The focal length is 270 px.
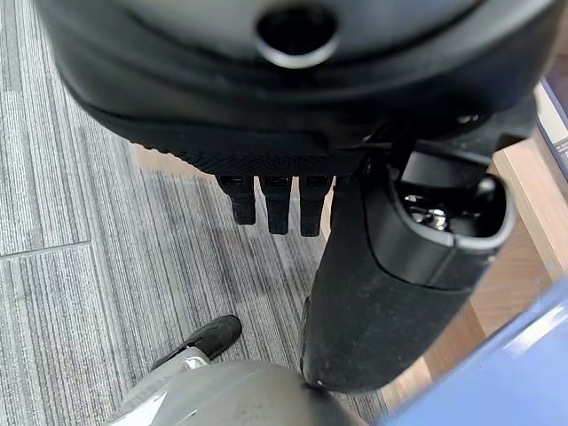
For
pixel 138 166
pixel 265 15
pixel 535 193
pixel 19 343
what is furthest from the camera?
pixel 138 166

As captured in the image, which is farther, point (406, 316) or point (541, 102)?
point (541, 102)

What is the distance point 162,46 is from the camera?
0.04 metres

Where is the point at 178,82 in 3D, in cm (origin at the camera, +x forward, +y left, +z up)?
(4.4, 2.0, 2.3)

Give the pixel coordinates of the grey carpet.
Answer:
(79, 177)

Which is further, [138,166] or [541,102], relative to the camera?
[138,166]

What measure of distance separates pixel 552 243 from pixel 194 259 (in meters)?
0.59

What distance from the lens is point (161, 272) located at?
1.802 feet

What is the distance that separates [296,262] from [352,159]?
1.967ft

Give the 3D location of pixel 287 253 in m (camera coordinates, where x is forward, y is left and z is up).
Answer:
(0.657, 0.024, -0.074)

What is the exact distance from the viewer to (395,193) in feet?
0.19

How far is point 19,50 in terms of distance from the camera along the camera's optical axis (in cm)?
57.5

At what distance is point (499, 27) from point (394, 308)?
0.06m

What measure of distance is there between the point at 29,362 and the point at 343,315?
627mm

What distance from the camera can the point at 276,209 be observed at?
16.8 centimetres

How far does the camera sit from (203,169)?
3.50 inches

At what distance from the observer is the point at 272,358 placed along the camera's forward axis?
0.58 m

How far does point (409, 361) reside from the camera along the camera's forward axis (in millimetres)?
77
